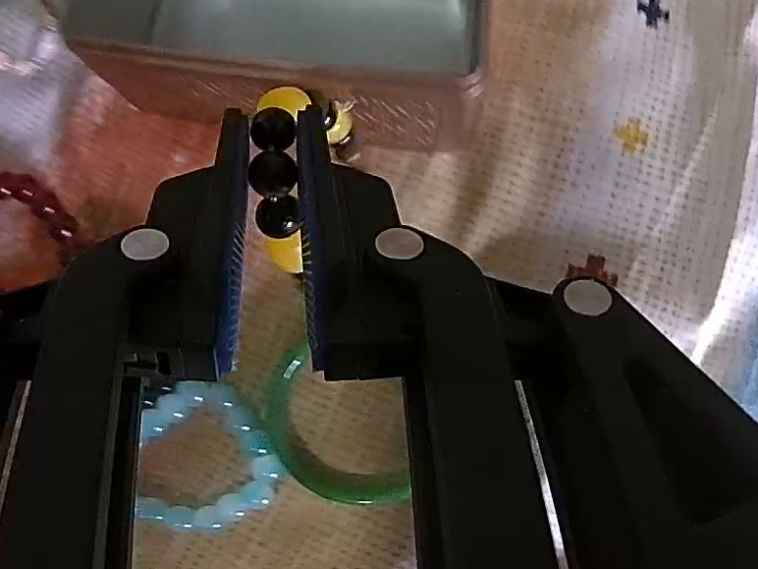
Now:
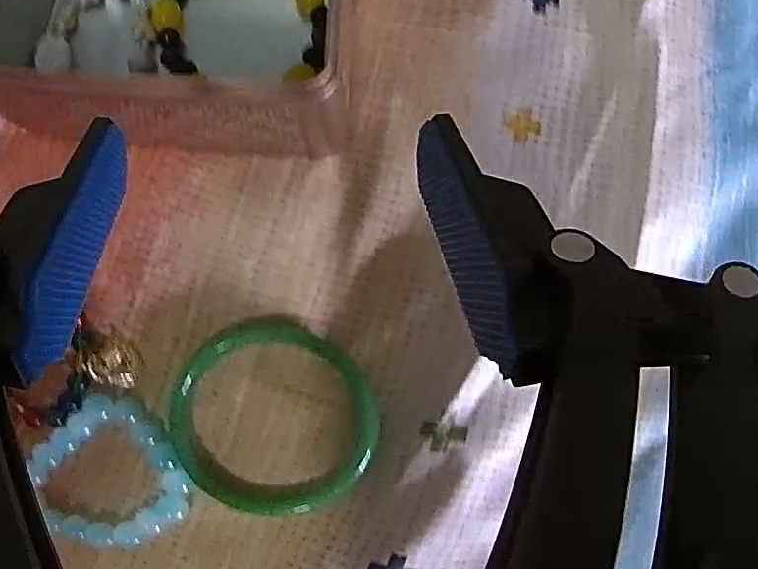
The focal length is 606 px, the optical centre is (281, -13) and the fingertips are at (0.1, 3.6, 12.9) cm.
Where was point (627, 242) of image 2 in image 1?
[715, 254]
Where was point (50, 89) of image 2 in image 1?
[171, 67]
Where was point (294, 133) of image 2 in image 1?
[428, 128]
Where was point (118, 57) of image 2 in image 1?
[240, 39]
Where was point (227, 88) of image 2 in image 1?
[368, 79]
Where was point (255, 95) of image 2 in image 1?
[398, 89]
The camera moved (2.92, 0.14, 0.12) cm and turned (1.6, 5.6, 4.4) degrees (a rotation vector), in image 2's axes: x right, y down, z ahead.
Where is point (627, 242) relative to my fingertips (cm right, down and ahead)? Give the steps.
In image 1: (715, 254)
Lens distortion: too large to triangulate
Estimated depth ≈ 17.9 cm
Right of the camera ≈ 12.6 cm
Down from the camera ≈ 9.3 cm
Offset = (right, down, depth) − fingertips = (12.6, 9.3, 17.9) − (0.1, 3.6, 12.9) = (12.5, 5.7, 5.0) cm
If I closed now, would that point be between the fingertips? no
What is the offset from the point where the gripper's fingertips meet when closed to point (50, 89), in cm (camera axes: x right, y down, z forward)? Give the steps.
In image 1: (171, 67)
Lens distortion: too large to triangulate
Estimated depth ≈ 18.3 cm
Right of the camera ≈ -7.4 cm
Down from the camera ≈ 3.3 cm
Offset = (right, down, depth) − fingertips = (-7.4, 3.3, 18.3) − (0.1, 3.6, 12.9) = (-7.5, -0.3, 5.4) cm
If I closed now, would that point be between the fingertips? no
